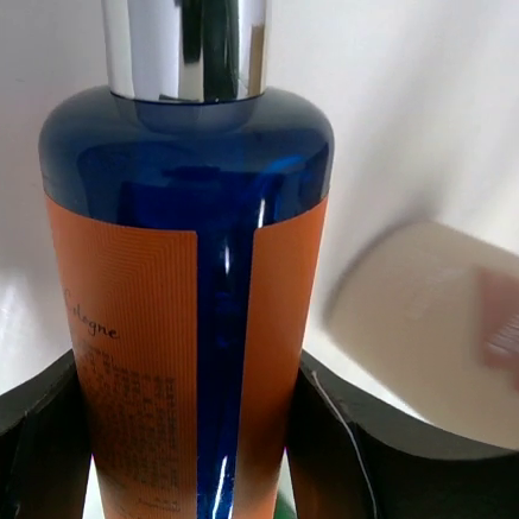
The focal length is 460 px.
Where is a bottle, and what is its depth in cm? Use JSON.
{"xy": [187, 171], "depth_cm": 7.0}
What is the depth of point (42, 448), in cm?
8.6
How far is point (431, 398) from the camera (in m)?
0.196
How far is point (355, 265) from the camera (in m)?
0.247
